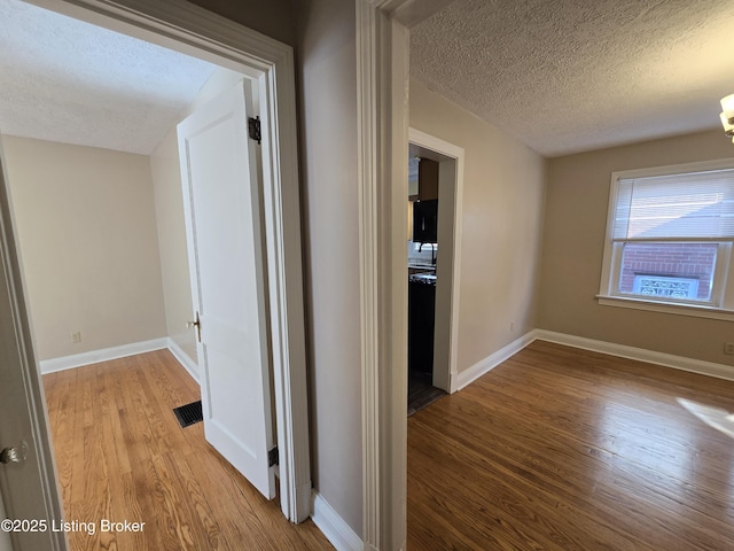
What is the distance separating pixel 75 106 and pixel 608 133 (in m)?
4.68

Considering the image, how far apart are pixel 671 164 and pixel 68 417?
602 cm

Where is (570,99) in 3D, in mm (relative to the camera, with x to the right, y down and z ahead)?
(1520, -1314, 2209)

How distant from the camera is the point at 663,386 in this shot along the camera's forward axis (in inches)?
110

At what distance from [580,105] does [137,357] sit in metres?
5.10

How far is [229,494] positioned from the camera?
5.33 feet

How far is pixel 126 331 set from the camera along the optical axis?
3570 millimetres

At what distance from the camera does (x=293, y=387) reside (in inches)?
53.2

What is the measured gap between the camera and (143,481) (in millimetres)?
1711

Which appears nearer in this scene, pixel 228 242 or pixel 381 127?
pixel 381 127

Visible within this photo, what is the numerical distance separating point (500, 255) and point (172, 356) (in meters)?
3.93

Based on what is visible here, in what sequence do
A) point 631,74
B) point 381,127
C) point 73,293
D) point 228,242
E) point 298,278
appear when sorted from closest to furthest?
point 381,127
point 298,278
point 228,242
point 631,74
point 73,293

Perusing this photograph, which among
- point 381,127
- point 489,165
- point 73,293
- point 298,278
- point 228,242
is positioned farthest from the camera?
point 73,293

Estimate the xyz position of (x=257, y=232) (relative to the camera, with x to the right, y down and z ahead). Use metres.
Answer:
(-0.50, -0.20, 1.35)

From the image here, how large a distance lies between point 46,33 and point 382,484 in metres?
2.61

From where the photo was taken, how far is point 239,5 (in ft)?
3.52

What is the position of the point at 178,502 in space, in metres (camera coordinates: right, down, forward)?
(-1.00, 1.20, 1.57)

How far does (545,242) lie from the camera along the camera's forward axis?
3969mm

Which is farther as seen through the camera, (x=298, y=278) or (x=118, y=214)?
(x=118, y=214)

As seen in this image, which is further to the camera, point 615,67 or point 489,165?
point 489,165

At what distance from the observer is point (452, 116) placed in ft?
7.48

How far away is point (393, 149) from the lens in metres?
0.95

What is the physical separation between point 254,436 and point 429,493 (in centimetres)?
102
